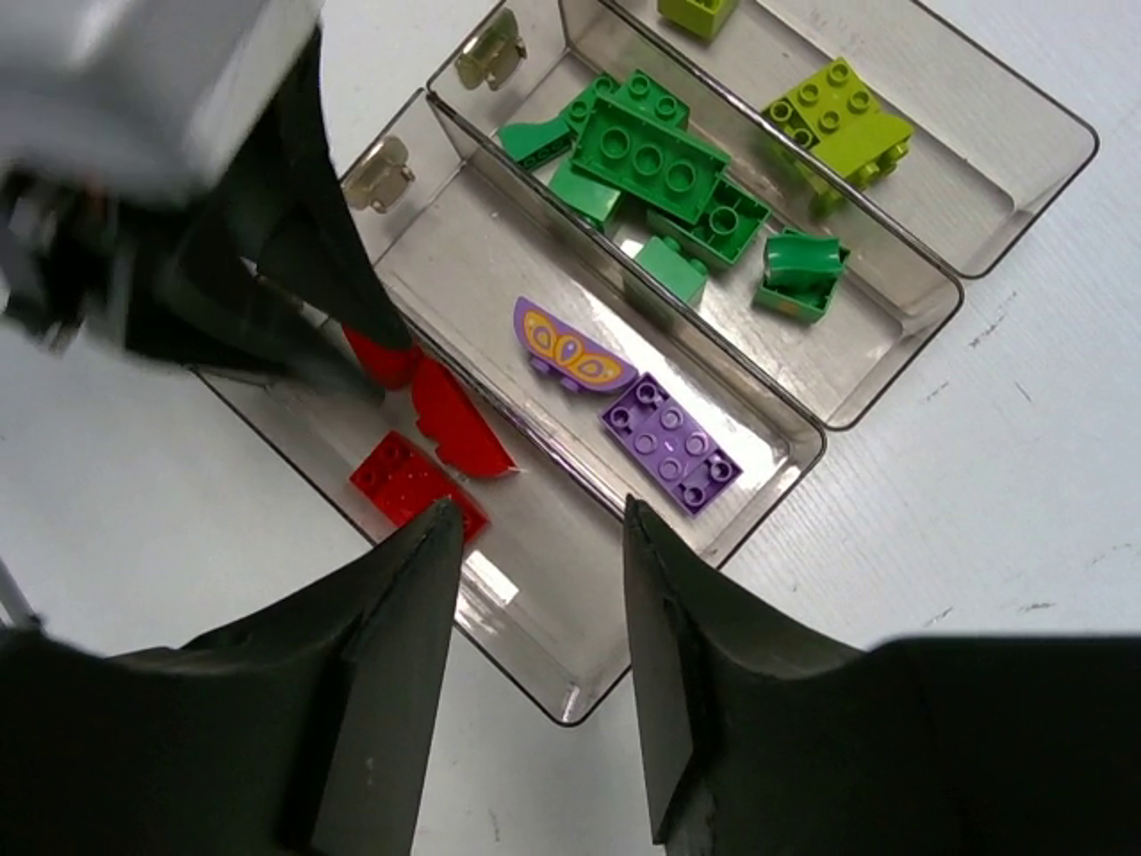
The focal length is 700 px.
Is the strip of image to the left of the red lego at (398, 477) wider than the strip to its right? no
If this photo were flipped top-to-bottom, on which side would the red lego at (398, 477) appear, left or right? left
